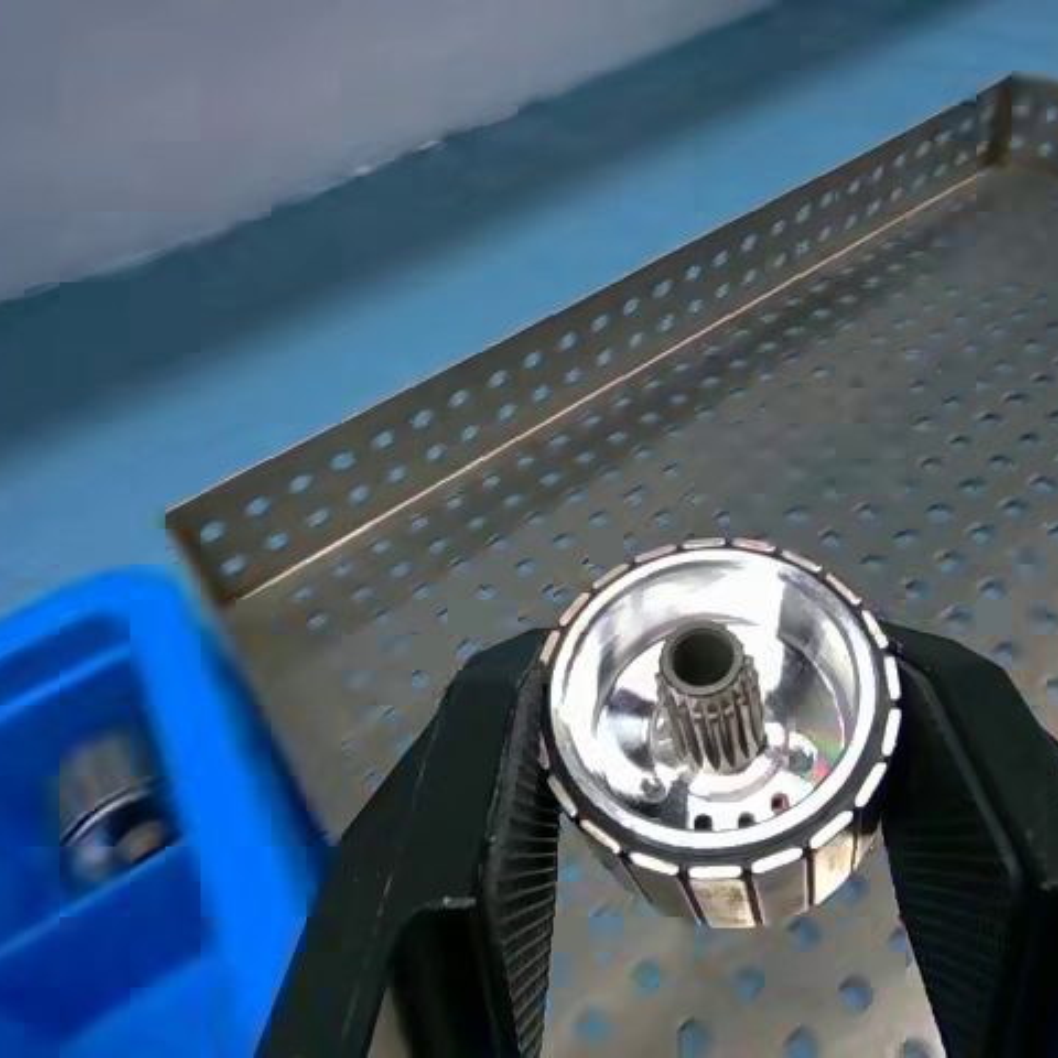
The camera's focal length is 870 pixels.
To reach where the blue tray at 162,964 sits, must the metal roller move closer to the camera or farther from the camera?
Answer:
farther
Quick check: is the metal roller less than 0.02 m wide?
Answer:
no
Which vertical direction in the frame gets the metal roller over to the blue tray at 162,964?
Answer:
down
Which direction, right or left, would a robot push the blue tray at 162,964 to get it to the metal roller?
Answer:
right
